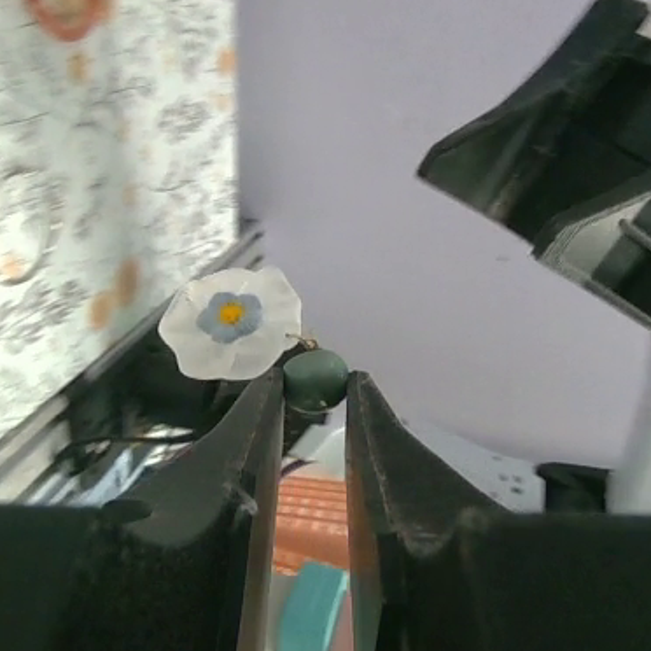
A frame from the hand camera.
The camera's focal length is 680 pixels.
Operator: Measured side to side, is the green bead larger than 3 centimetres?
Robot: no
